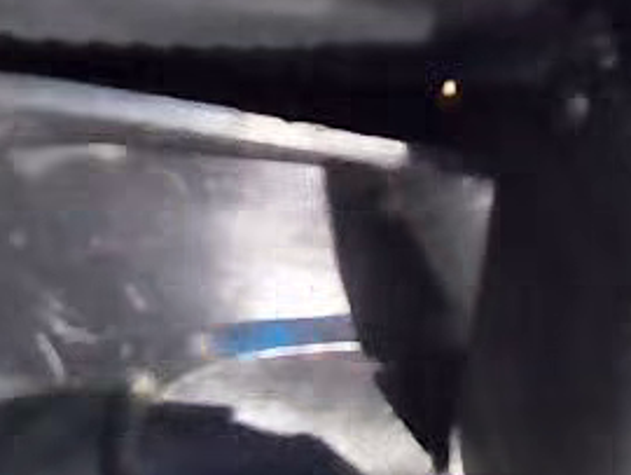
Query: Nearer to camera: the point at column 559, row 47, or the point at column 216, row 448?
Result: the point at column 559, row 47
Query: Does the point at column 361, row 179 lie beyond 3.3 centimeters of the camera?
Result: yes
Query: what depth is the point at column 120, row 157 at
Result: 7.6 centimeters
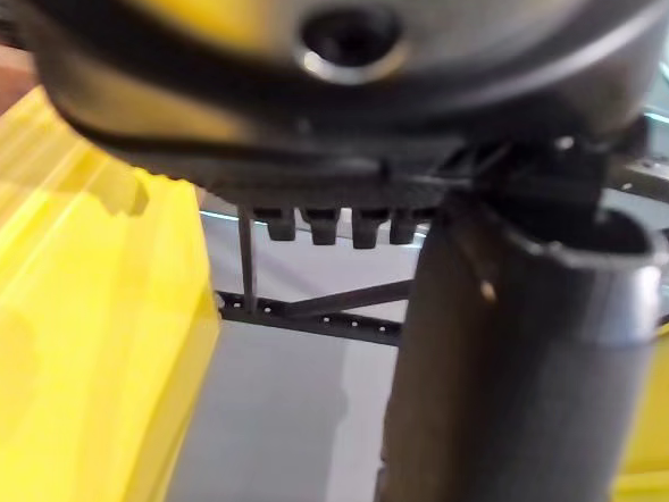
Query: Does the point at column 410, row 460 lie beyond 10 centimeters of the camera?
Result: no
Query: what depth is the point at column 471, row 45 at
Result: 4.6 centimeters
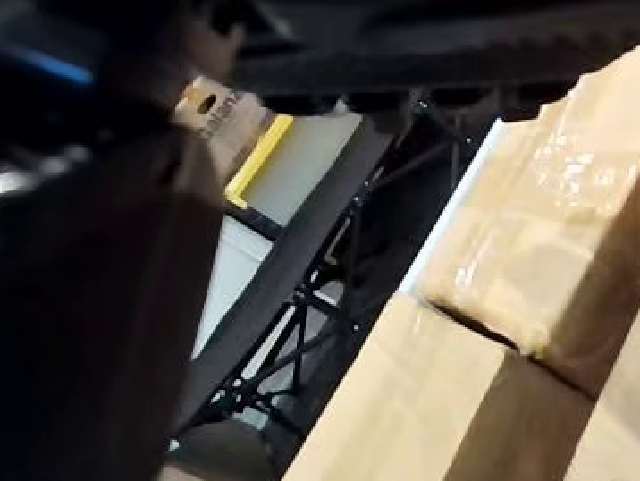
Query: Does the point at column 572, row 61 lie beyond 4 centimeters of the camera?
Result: yes
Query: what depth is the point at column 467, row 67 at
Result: 6.5 centimeters
